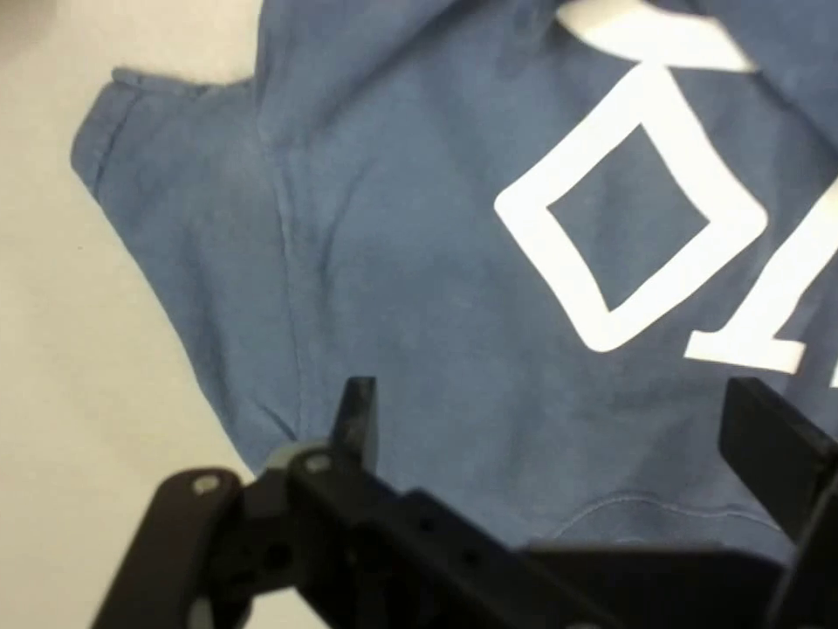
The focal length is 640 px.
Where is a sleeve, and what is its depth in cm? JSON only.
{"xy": [169, 162], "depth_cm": 28.2}
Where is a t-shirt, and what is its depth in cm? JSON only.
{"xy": [518, 206], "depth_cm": 24.1}
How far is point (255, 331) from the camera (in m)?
0.311
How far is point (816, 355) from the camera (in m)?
0.227
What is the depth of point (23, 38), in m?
0.284
